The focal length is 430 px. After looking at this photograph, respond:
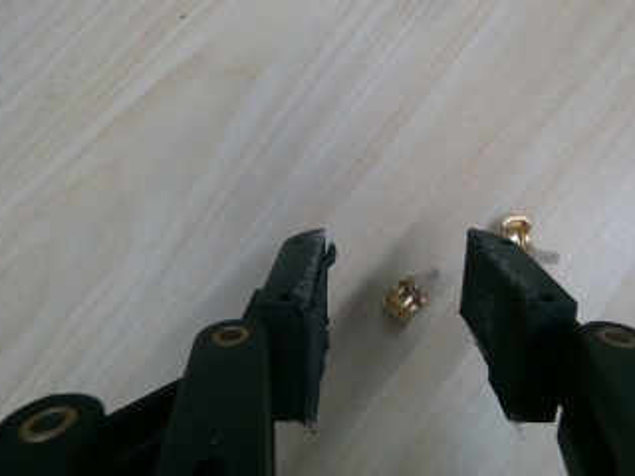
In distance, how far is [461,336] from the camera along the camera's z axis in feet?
0.405

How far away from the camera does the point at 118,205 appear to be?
140 millimetres

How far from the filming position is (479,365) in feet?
0.399

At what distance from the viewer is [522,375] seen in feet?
0.231

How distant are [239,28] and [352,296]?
96mm

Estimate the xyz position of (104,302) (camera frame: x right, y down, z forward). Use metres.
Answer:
(-0.063, 0.019, 0.135)

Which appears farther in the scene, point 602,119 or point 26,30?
point 26,30

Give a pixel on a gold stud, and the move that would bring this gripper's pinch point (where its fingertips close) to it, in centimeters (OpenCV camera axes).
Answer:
(403, 298), offset (0.4, 1.0, 1.0)

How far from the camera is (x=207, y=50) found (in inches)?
5.73

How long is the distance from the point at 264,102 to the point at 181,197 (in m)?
0.040

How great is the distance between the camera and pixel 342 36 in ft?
0.466

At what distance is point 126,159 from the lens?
0.142 meters

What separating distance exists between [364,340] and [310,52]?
94 mm

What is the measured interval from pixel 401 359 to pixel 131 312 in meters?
0.081

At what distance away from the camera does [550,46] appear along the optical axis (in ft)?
0.442

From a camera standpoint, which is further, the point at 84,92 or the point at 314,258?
the point at 84,92

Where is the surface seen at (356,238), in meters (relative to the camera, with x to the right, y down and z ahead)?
(0.012, 0.000, 0.131)

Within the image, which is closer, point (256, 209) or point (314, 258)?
point (314, 258)
